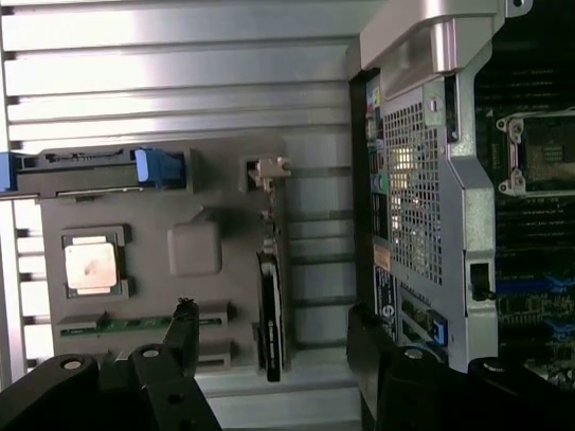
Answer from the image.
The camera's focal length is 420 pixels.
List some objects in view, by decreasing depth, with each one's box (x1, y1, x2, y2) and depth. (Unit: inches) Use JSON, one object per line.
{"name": "gray foam tray", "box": [41, 133, 286, 364], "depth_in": 14.7}
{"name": "green ram module", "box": [60, 317, 222, 337], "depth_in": 14.2}
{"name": "cpu processor", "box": [61, 227, 129, 299], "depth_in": 14.0}

